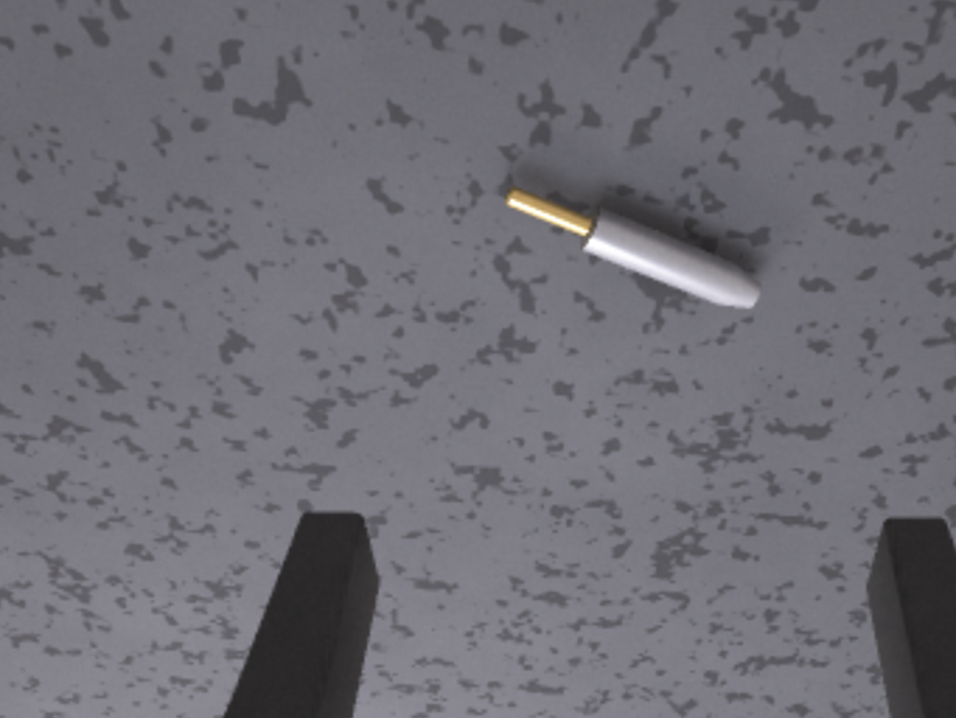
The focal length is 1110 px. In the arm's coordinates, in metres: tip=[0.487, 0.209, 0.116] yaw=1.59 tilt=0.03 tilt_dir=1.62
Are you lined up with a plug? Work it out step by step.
Plug: pixel (646, 251)
Going straight down, the gripper lands at: (610, 107)
Gap right in the picture ~ 0.007 m
Gap up in the picture ~ -0.027 m
Picture right, in the arm's axes = (cos(yaw), sin(yaw)) = (cos(1.59), sin(1.59)) = (-0.019, 1.000)
Picture up, in the arm's axes = (-sin(yaw), cos(yaw)) = (-1.000, -0.019)
Move = gap right * picture right + gap up * picture up = 0.007 * (-0.019, 1.000) + (-0.027) * (-1.000, -0.019) = (0.027, 0.008) m
Target = tip + move = (0.487, 0.209) + (0.027, 0.008) = (0.514, 0.217) m
Length of the move = sqrt(0.027**2 + 0.008**2) = 0.028 m
Lined up (within 0.02 m)? 0.028 >= 0.02, so no
